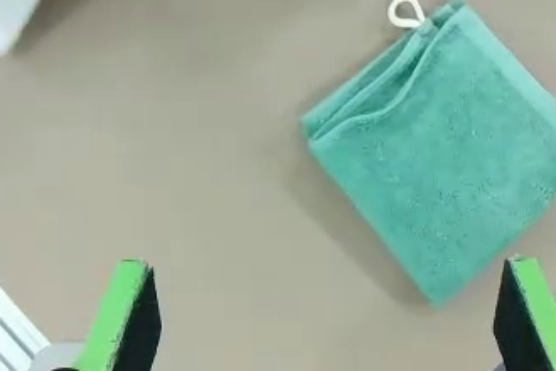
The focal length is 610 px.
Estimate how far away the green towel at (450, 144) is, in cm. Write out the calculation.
Actual size ≈ 17.6 cm
Opposite edges: (380, 55), (521, 234)
Size in pixels = √((521 - 380)² + (234 - 55)²) = 228 px
Distance = focal length · actual size / size in pixels = 610 · 17.6 / 228 = 47.1 cm
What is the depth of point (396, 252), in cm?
44.3
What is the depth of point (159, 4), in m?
0.466
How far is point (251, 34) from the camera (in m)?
0.472
